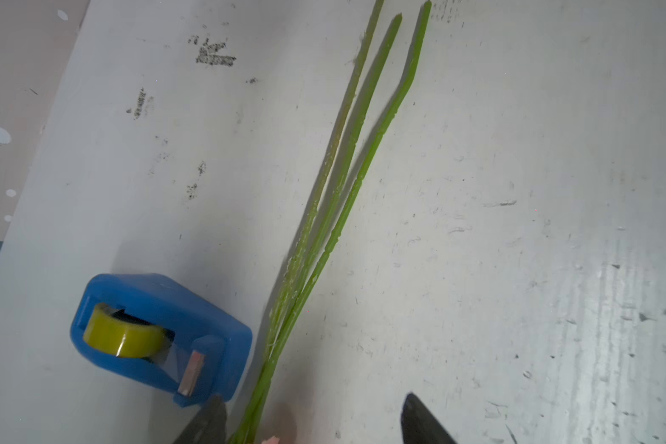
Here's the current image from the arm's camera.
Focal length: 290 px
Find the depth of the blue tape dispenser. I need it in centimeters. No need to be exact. 18
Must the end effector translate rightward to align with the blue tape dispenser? No
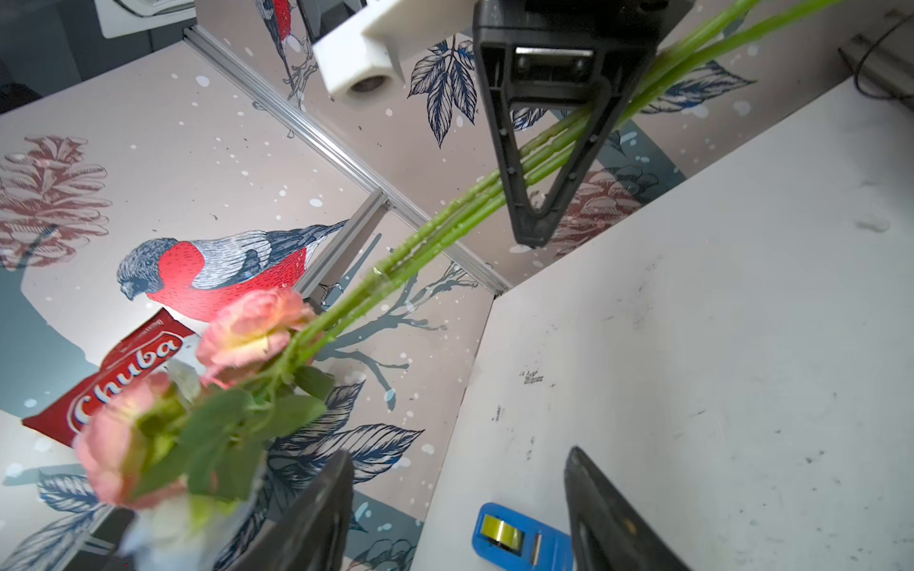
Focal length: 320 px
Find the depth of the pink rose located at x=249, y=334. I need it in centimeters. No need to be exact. 19
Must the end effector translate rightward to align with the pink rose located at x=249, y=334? No
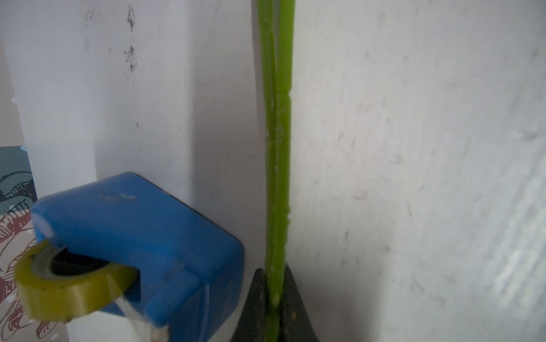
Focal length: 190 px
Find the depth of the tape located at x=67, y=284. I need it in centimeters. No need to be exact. 8
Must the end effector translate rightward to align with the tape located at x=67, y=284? No
